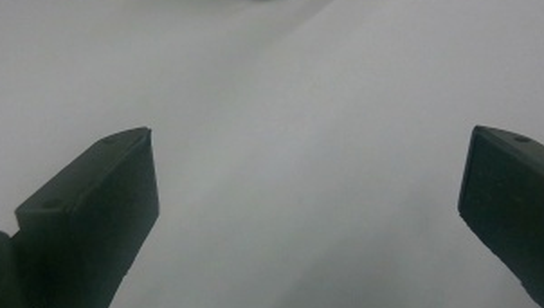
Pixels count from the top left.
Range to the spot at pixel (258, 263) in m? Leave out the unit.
0.138
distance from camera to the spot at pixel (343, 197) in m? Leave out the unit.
0.148
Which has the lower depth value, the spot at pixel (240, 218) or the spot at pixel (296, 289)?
spot at pixel (296, 289)
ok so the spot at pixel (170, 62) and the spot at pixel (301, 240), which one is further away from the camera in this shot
spot at pixel (170, 62)
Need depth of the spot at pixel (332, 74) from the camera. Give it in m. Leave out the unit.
0.190
